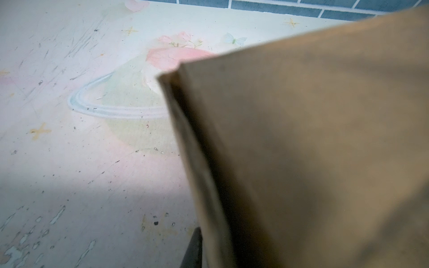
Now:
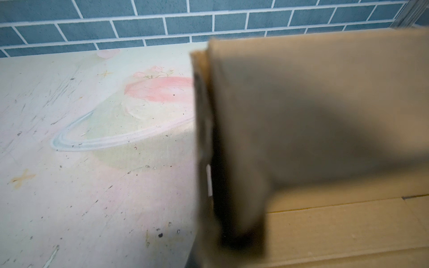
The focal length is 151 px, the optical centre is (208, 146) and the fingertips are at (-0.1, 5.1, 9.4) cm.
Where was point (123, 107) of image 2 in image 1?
[142, 76]
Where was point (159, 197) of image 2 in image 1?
[161, 185]
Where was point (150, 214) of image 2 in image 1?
[150, 200]
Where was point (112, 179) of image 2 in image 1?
[120, 153]
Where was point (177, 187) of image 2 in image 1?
[180, 179]
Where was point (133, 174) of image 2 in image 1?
[140, 154]
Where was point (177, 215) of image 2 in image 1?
[175, 208]
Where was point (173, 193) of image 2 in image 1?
[175, 184]
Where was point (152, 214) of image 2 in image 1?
[152, 200]
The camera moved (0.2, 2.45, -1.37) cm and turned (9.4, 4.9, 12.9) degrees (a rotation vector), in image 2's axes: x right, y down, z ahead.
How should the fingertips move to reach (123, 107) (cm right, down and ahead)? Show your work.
Same point in image 1: (142, 76)
Lens distortion: small, but non-square pixels can throw off triangulation
Estimated depth ~ 24.9 cm
Right of the camera ~ -14.1 cm
Down from the camera ~ -6.1 cm
Offset = (right, down, depth) - fingertips = (-14.1, -6.1, 24.9) - (-0.1, 5.1, 9.4) = (-14.0, -11.2, 15.5) cm
Would the fingertips close on that exact spot? no
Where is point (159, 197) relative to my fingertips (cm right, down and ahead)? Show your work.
Same point in image 1: (161, 185)
Lens distortion: small
With the camera's turn undone = (161, 185) rotated by (-9.4, -4.9, -12.9) degrees = (157, 227)
Parallax in y = 227 - 197 = 30 px
Pixels from centre = 227 - 146 = 81 px
Depth = (focal length * move down - pixels from centre * move ahead) / parallax = (151 * 2.45 - 81 * (-1.37)) / 30 = (369.95 - (-110.97)) / 30 = 480.92 / 30 = 16.0 cm
Right of the camera ~ -5.2 cm
Down from the camera ~ 5.0 cm
Offset = (right, down, depth) - fingertips = (-5.2, 5.0, 16.0) - (-0.1, 5.1, 9.4) = (-5.1, -0.1, 6.6) cm
Would the fingertips close on that exact spot? no
